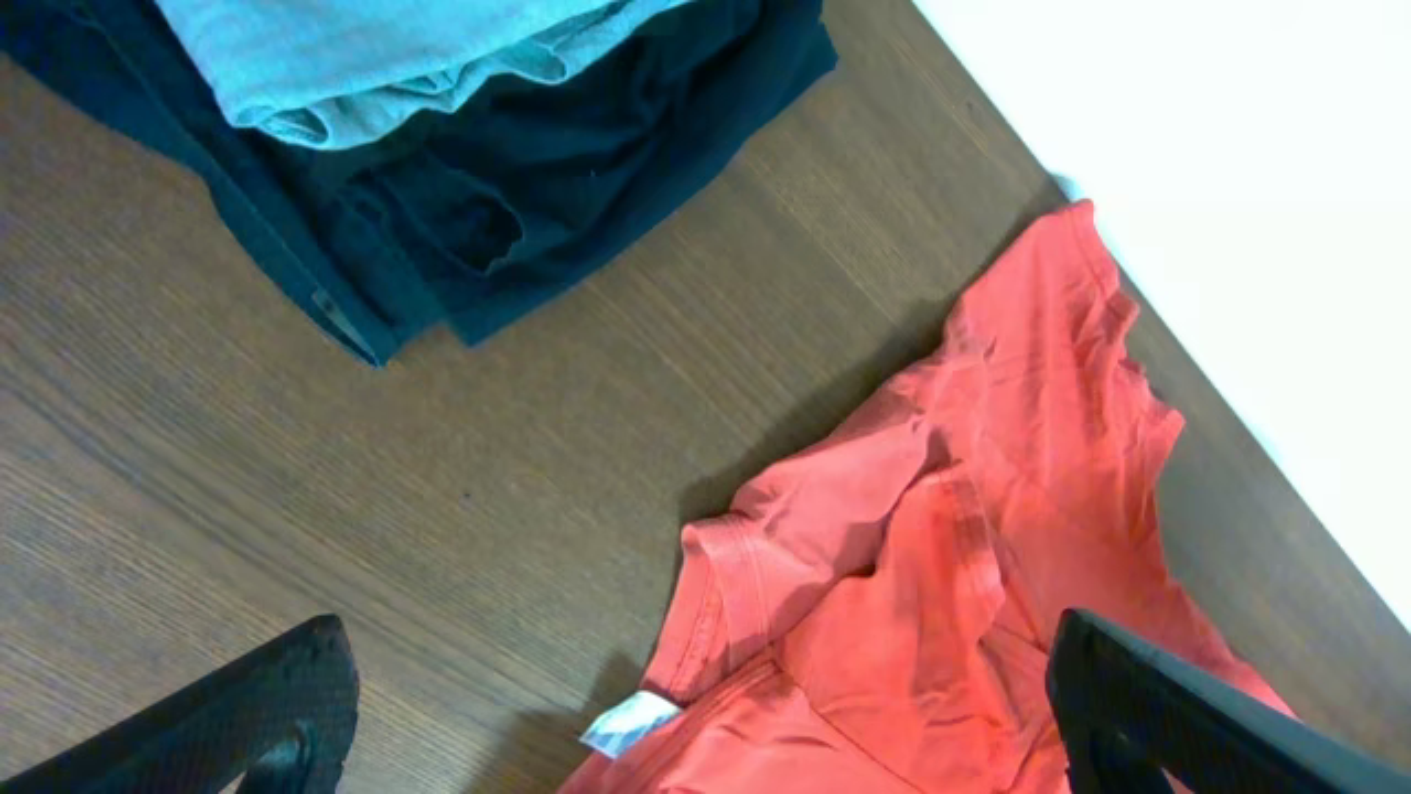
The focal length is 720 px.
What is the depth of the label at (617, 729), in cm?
31.0
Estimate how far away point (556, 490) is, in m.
0.313
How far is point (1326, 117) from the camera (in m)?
0.316
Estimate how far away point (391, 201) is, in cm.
25.7
